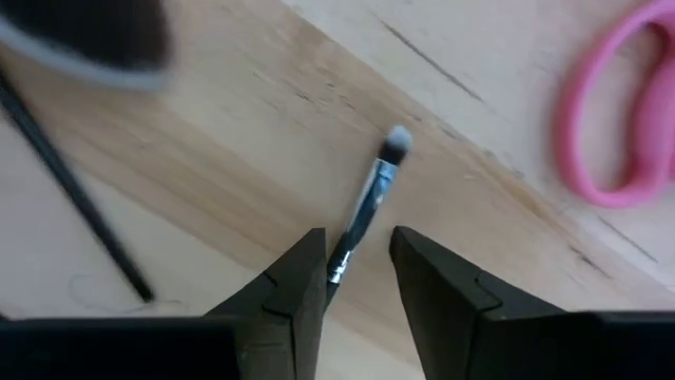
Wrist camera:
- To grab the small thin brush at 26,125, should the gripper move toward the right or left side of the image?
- Left.
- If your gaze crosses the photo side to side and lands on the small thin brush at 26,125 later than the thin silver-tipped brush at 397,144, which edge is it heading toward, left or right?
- Left.
